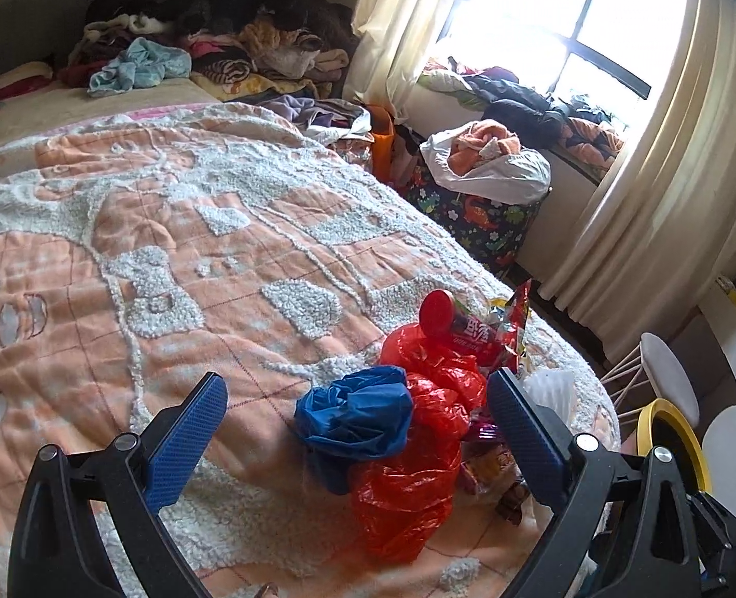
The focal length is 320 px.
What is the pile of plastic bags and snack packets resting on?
The pile is resting on a fluffy patterned blanket spread over the bed.
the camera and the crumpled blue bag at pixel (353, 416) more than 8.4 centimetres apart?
Yes
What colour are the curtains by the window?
The curtains are cream.
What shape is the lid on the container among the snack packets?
The lid is round.
